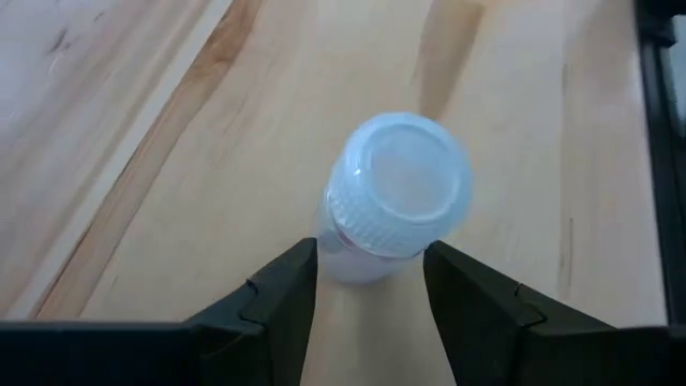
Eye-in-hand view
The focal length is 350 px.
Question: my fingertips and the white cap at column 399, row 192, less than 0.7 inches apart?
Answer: no

